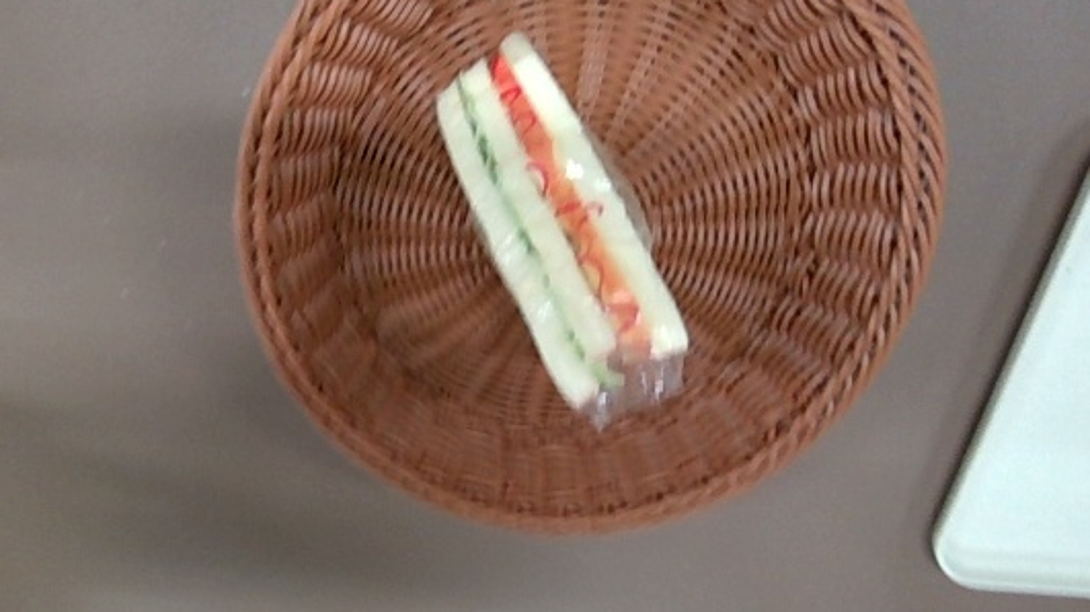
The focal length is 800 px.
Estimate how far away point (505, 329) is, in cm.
40.1
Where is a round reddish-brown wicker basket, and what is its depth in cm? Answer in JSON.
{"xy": [735, 52], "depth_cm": 33.8}
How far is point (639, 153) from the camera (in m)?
0.356
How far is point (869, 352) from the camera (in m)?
0.349
